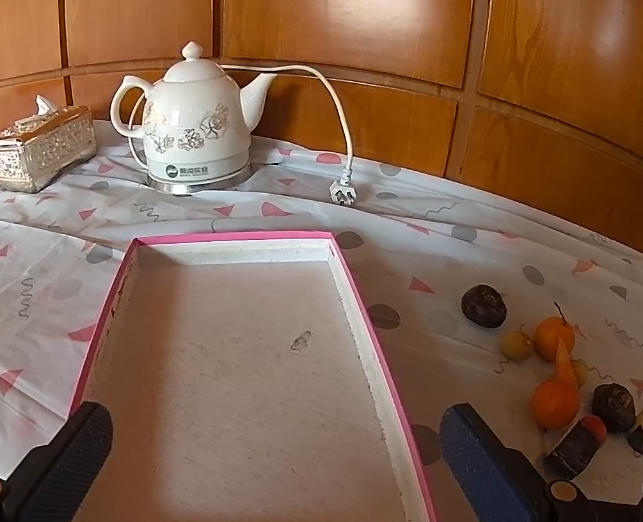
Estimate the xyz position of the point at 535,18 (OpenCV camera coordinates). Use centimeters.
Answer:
(28.9, -31.8, 38.6)

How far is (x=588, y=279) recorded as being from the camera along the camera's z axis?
15.59 inches

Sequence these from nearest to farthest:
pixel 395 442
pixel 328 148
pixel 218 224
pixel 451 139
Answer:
pixel 395 442 < pixel 218 224 < pixel 451 139 < pixel 328 148

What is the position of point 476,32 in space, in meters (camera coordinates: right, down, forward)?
(0.211, -0.301, 0.427)

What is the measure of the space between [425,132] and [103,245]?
0.435 meters

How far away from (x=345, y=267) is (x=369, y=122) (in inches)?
11.98

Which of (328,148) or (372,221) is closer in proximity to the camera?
(372,221)

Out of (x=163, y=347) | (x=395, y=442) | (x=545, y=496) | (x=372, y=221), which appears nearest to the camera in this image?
(x=545, y=496)

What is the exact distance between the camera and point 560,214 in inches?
20.00

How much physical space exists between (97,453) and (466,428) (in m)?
0.098

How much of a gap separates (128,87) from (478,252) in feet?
1.595

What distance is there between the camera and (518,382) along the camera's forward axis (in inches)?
10.77

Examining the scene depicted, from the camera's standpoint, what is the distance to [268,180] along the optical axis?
52.5 cm

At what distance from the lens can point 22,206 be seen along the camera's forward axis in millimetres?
434

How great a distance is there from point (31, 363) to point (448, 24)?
58.3cm

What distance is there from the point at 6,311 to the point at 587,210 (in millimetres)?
725

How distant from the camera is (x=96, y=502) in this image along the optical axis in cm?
15.5

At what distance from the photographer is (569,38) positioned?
38.2cm

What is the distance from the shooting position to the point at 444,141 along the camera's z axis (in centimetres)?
51.8

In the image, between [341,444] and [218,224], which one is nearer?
[341,444]

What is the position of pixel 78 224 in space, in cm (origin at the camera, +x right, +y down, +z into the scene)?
(-28.6, -4.9, 40.3)

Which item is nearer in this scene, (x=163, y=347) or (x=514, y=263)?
(x=163, y=347)

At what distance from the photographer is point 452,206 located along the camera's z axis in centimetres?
49.9
